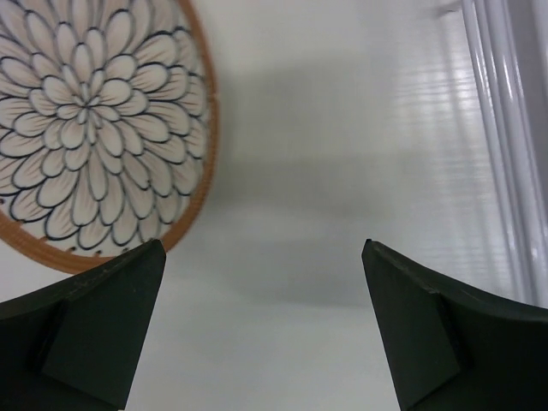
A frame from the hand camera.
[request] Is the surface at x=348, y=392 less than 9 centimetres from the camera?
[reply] no
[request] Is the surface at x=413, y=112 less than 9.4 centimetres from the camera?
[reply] no
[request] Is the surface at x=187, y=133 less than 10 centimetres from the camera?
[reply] no
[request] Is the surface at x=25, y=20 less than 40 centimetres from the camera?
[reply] yes
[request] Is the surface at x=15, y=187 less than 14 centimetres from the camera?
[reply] no
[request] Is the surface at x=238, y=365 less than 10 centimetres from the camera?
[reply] no
